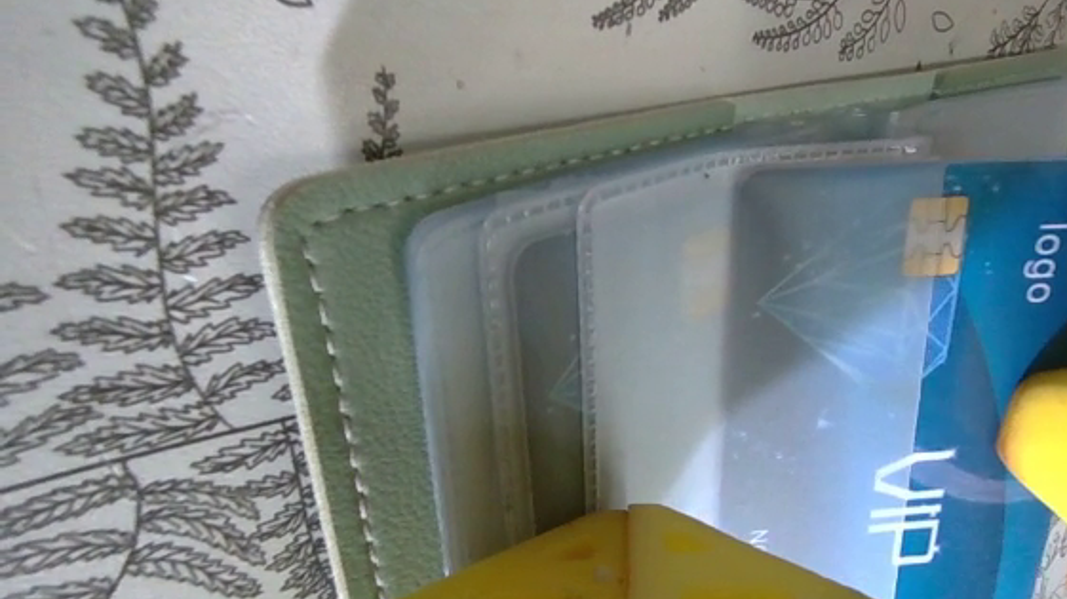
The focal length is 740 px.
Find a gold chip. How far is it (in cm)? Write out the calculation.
Pixel: (936, 231)
Endpoints: (935, 196), (935, 276)
Apparent size = 276 - 196 = 80 px
Actual size ≈ 1.1 cm
Depth = focal length × actual size / apparent size = 740 × 1.1 / 80 = 10.2 cm
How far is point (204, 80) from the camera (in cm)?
6.0
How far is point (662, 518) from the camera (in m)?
0.087
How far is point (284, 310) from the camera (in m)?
0.068
